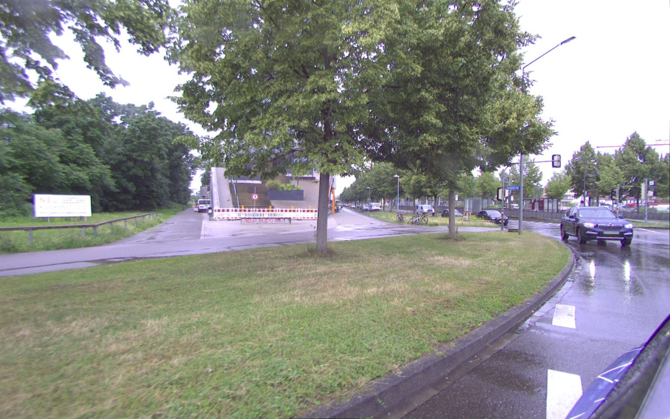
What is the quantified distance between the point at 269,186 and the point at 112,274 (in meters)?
31.1

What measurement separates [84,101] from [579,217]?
62.6 ft

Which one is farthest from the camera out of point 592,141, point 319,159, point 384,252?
point 592,141

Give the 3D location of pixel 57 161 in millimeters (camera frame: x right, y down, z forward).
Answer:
(-28752, -4472, 36478)

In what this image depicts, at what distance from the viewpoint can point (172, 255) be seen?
10.3 m

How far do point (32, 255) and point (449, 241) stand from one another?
611 inches

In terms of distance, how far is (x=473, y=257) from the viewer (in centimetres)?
1054

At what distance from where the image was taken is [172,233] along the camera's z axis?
17.6 meters

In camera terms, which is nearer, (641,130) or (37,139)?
(37,139)

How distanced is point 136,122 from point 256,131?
49899 mm

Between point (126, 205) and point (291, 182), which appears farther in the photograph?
point (126, 205)

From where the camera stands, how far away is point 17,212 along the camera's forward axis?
24.9 m

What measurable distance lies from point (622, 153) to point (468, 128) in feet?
200

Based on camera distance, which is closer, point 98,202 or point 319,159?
point 319,159

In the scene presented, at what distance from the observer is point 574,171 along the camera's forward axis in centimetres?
6433

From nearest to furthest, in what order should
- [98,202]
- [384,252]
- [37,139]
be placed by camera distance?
[384,252], [37,139], [98,202]

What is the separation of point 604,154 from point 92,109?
78.1 m

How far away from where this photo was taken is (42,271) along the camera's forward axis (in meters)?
7.84

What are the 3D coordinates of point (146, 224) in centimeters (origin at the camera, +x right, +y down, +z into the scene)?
(-1163, 116, 2187)

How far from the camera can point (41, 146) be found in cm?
3124

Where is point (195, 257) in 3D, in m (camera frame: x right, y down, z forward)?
(-3.85, 1.43, 9.84)

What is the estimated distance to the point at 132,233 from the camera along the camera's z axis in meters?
16.9

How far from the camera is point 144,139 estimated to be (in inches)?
1946
